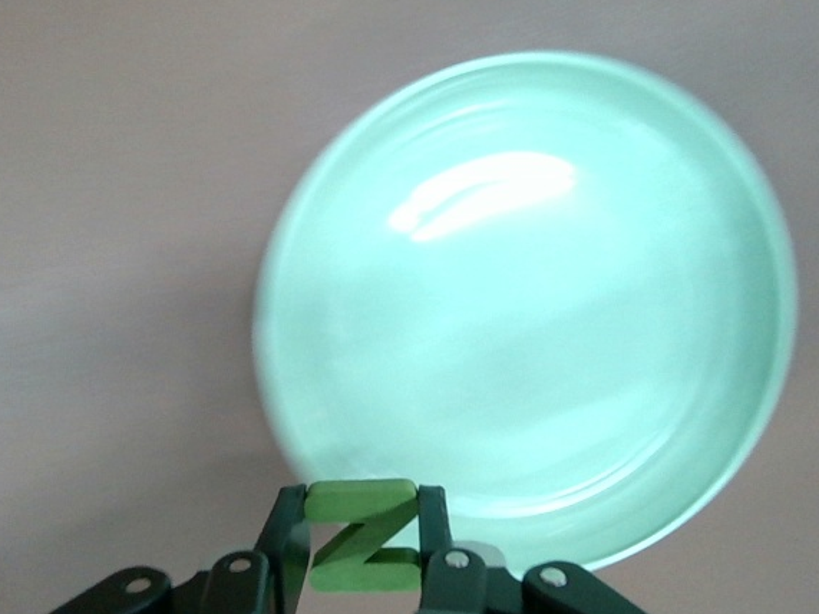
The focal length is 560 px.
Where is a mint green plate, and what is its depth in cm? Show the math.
Position in the image: (538, 297)
Endpoints: (292, 197), (774, 405)
Size in pixels = √((774 − 292)² + (405 − 197)²) = 525 px
Real size ≈ 20.4 cm
Depth = focal length × real size / size in pixels = 560 × 20.4 / 525 = 21.8 cm
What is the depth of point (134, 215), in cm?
21.4
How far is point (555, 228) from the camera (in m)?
0.217
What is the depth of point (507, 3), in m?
0.209
